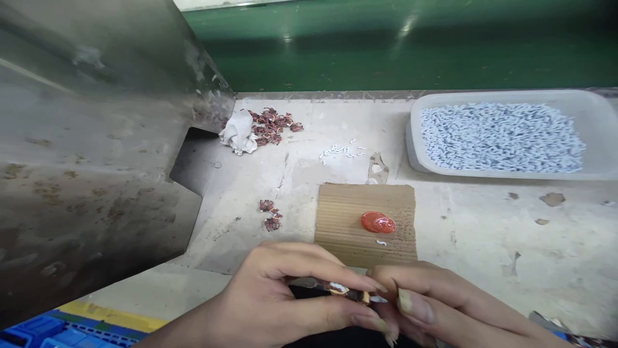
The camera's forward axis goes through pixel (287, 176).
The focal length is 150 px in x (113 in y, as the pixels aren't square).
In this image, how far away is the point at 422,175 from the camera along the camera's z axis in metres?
0.238

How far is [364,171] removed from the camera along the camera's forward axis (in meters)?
0.250

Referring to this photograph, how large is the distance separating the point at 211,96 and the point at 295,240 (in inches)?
13.02

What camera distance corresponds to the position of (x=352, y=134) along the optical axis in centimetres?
27.1

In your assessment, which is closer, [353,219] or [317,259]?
[317,259]

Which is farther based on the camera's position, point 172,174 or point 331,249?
point 172,174

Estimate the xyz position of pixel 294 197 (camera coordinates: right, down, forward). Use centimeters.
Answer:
(1.1, 4.6, 25.2)

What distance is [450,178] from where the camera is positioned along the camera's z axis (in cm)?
23.4

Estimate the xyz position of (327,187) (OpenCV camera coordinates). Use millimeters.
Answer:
(64, 24, 245)

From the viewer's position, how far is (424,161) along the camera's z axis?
0.633 ft

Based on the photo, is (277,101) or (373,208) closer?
(373,208)

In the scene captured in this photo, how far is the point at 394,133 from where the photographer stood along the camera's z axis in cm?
26.2

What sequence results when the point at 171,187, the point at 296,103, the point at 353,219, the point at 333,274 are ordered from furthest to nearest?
the point at 296,103, the point at 353,219, the point at 171,187, the point at 333,274

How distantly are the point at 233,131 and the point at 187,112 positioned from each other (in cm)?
6.5

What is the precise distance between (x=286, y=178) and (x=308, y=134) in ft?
0.378

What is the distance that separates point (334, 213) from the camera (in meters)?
0.235

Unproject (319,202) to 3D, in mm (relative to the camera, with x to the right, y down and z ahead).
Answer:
(51, 55, 241)

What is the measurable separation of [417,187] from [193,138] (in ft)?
1.376

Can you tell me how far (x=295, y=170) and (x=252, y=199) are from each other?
0.327 feet

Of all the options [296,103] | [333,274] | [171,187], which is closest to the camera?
[333,274]

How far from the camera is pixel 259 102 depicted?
12.29 inches

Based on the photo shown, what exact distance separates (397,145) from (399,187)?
94mm

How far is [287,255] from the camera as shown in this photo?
0.384ft
